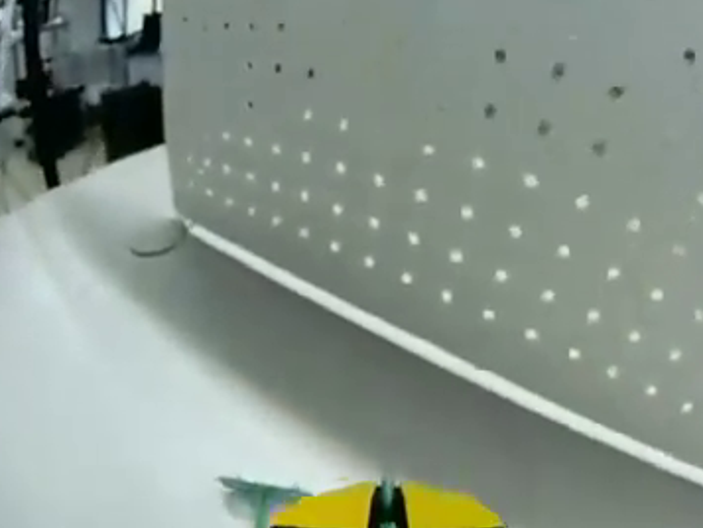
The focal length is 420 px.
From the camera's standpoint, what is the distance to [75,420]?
191mm

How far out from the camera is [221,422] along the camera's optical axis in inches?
8.07

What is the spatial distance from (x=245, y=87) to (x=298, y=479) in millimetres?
232

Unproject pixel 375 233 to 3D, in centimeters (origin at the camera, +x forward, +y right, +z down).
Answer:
(23.8, 1.3, -1.7)

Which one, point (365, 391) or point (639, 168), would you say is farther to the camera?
point (365, 391)

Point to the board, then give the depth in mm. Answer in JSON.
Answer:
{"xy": [637, 0], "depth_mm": 108}

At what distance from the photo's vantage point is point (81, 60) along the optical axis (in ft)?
12.416

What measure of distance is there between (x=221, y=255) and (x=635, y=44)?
31.5cm

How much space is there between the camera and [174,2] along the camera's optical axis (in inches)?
9.99

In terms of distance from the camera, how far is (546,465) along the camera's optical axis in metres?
0.189

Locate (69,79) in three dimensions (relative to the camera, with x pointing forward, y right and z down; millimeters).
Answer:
(3797, -3395, -2231)

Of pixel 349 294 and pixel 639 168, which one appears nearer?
pixel 639 168

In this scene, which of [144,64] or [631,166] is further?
[144,64]

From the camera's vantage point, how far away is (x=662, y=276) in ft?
0.487

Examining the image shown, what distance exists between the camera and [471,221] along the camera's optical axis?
199 mm

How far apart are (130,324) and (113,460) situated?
0.352ft

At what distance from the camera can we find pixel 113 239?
0.347m

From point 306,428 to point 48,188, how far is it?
2.689 feet
